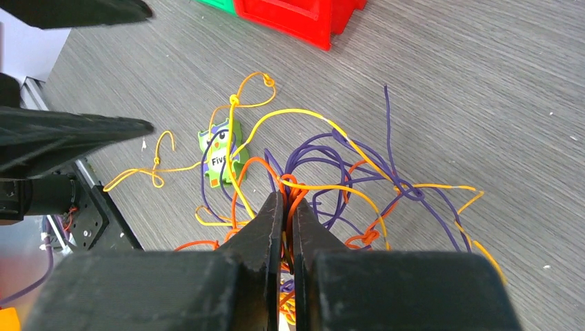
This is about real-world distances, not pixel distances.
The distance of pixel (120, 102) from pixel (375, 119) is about 386 mm.
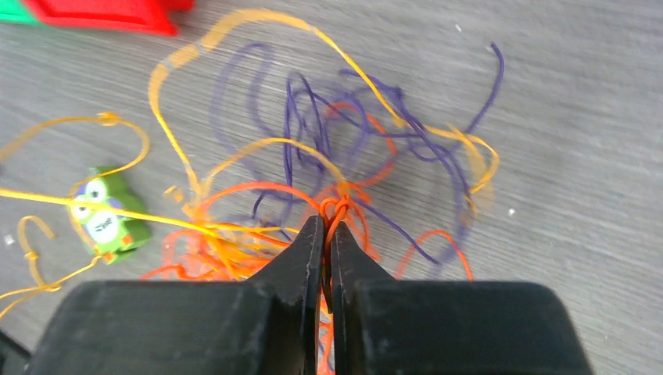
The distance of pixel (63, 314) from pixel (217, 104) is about 232 mm.
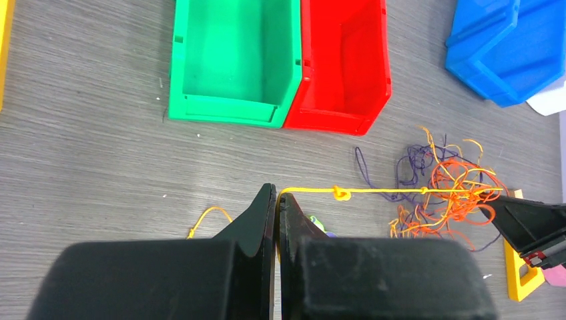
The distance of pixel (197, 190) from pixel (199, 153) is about 40 mm.
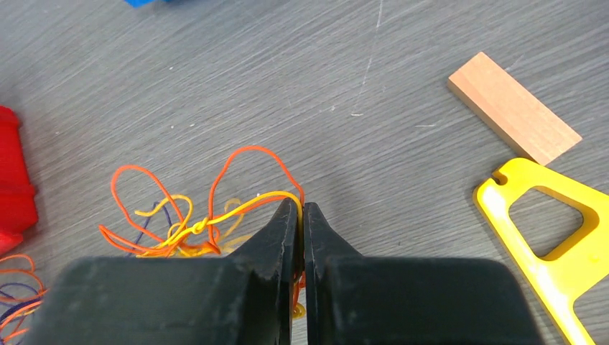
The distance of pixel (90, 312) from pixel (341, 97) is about 217 mm.
